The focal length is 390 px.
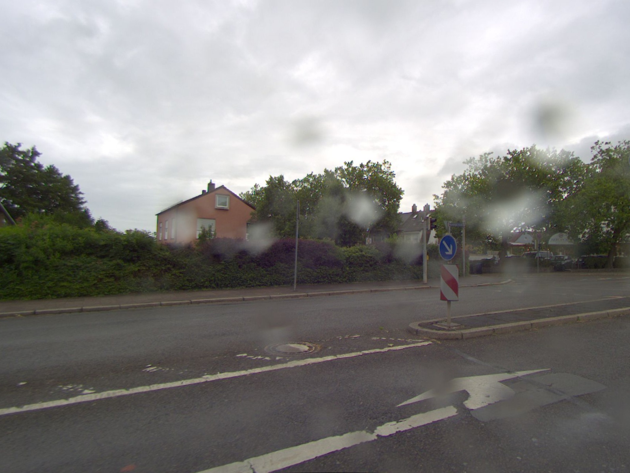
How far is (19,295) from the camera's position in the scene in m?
11.5

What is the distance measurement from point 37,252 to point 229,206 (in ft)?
107

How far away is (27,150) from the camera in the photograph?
2067 inches

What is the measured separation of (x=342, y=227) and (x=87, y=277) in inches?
1039

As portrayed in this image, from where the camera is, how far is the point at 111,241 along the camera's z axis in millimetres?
13031

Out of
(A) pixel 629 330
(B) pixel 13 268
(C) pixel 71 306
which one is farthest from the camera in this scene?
(B) pixel 13 268

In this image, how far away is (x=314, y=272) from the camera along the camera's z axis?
16519 mm

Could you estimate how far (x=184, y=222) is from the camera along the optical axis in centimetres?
4179

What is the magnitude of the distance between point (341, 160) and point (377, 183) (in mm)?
7598

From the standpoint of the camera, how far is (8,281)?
11499 mm

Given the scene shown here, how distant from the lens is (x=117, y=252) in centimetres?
1297

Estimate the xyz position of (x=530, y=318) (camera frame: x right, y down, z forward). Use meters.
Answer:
(3.93, 1.43, 6.84)

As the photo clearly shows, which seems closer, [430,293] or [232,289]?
[430,293]

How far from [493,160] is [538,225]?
33.2ft

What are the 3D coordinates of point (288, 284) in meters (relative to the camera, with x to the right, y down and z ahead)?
(-0.96, 1.71, 14.42)

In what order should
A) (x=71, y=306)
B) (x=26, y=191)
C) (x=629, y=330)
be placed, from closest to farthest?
(x=629, y=330) → (x=71, y=306) → (x=26, y=191)

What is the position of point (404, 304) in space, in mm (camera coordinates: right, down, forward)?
(1530, 1109, 6542)

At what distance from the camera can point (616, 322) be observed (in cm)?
712

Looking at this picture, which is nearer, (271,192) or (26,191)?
(271,192)

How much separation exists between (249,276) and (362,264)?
5.40m

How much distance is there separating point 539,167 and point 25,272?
125 ft

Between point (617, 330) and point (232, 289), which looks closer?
point (617, 330)

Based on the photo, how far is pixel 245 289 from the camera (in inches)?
514
